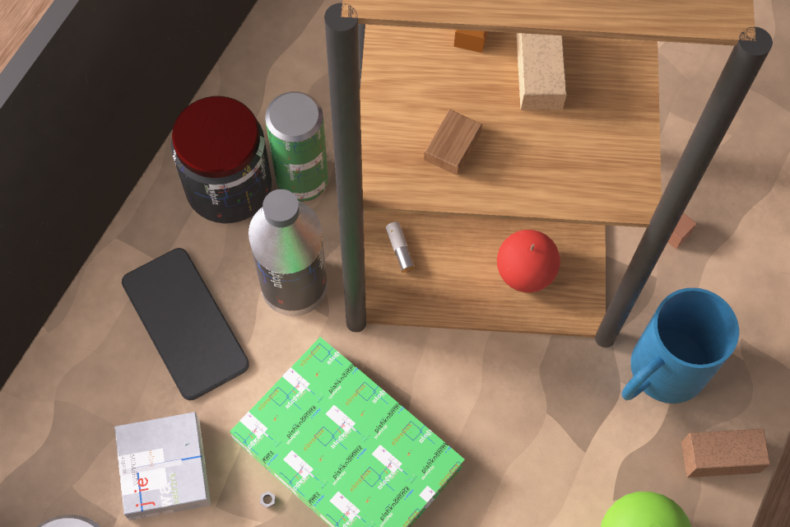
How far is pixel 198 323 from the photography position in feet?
3.90

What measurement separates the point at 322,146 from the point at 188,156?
126 millimetres

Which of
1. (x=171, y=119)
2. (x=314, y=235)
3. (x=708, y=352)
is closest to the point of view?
(x=314, y=235)

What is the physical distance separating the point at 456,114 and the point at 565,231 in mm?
300

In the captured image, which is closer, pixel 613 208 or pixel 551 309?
pixel 613 208

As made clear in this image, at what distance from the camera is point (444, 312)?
1.20m

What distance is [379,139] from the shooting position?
3.217ft

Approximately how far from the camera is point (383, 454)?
1121 mm

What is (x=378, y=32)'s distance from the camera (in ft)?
3.34

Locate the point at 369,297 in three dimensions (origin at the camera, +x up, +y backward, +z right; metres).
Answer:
(-0.033, -1.204, -0.025)

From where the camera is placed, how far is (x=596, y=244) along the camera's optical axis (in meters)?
1.23

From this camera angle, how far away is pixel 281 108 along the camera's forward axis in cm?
113.8

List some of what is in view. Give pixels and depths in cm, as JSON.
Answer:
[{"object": "book", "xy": [346, 445], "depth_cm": 112.3}]

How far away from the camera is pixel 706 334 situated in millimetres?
1162

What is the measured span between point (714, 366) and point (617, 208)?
20.6cm

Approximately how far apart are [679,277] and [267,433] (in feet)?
1.42

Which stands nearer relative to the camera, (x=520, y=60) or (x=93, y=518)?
(x=520, y=60)

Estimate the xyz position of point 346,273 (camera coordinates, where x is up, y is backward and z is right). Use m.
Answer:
(-0.009, -1.063, -0.041)
